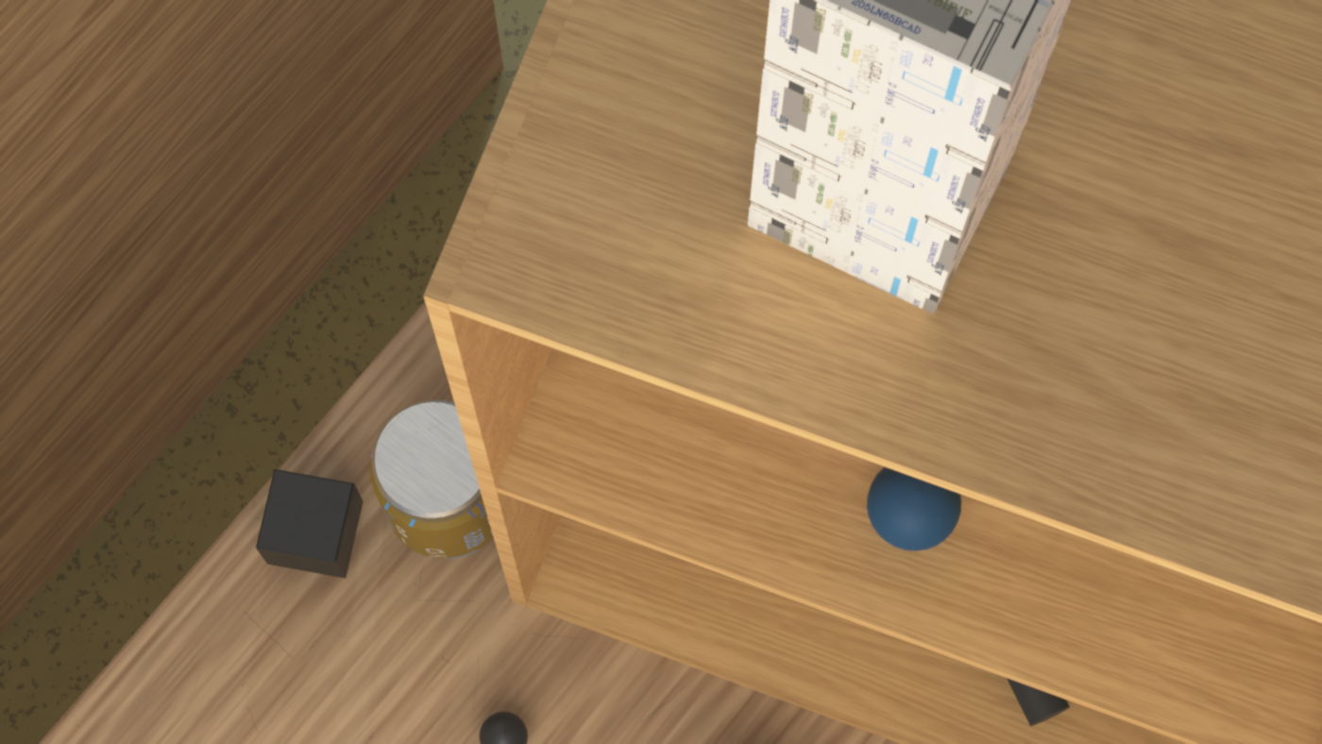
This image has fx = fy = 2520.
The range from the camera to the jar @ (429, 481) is 136.1 cm.
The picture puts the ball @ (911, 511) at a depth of 112.3 cm.
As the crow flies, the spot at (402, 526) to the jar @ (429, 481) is 4.0 cm.
